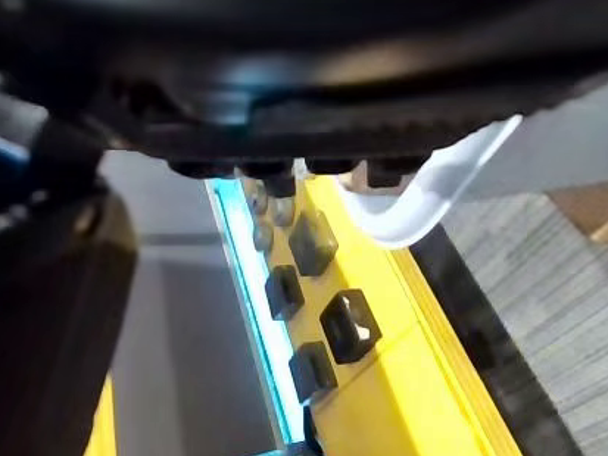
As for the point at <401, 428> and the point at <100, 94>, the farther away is the point at <401, 428>.
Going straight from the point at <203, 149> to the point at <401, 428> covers eight hundred twenty-five millimetres.
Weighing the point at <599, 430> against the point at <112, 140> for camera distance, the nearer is the point at <112, 140>.
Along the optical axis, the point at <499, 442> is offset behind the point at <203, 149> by five hundred seventy-five millimetres.
